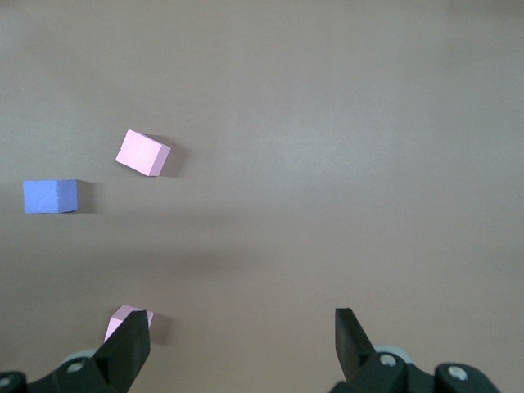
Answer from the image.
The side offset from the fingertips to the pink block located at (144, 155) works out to 0.190 meters left.
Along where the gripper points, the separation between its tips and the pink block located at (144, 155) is 0.393 meters.
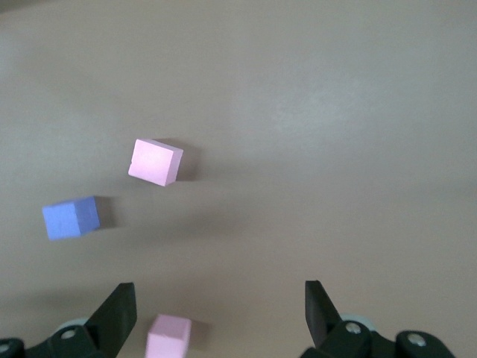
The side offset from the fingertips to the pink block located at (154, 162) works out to 0.122 meters left.
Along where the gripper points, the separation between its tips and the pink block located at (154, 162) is 0.302 meters.
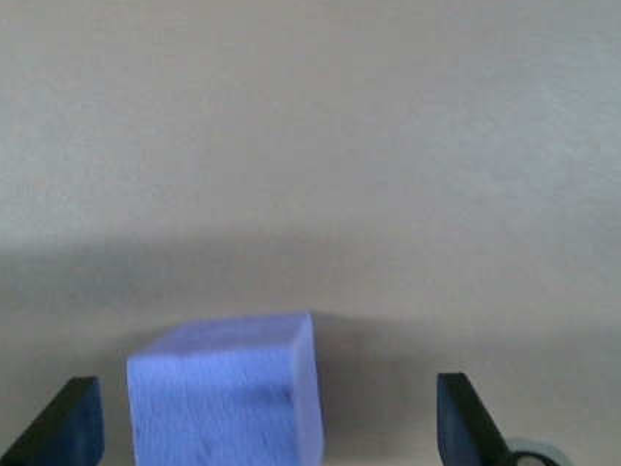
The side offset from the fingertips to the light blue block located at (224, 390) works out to 0.017 meters left.
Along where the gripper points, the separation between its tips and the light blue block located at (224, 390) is 0.022 meters.
